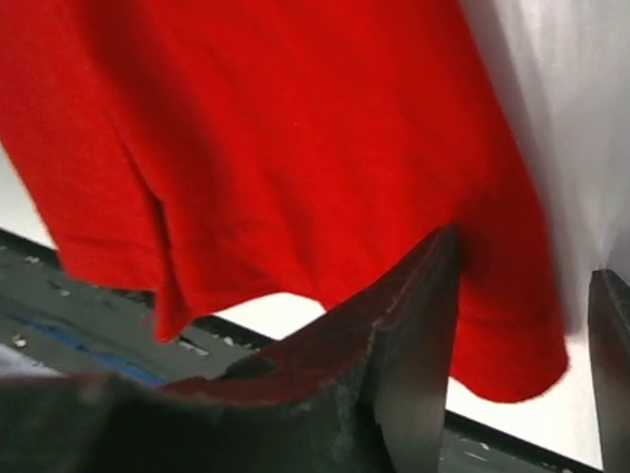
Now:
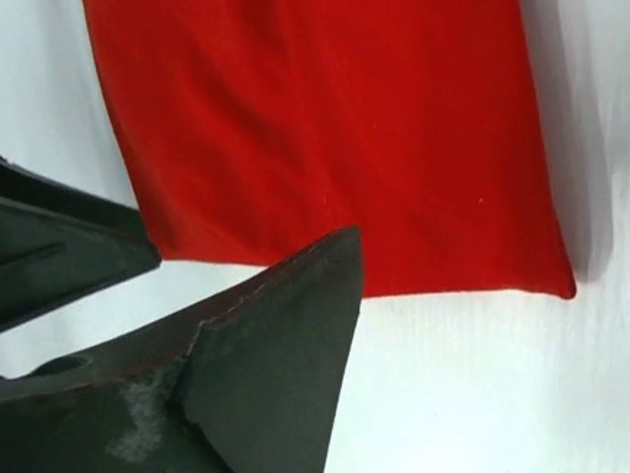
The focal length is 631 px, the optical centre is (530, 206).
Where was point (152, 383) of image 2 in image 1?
on the gripper
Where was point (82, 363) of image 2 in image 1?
on the gripper
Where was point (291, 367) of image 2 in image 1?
on the gripper
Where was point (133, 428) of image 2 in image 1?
on the gripper
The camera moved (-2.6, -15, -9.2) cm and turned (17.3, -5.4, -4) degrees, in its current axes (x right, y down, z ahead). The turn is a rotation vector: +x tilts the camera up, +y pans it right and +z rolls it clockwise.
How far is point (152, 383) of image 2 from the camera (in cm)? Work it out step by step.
Same point in image 1: it moves with the camera, so can't triangulate
Estimated depth ≈ 7.3 cm
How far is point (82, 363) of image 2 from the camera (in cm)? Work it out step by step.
Same point in image 1: it moves with the camera, so can't triangulate
Estimated depth ≈ 8.6 cm
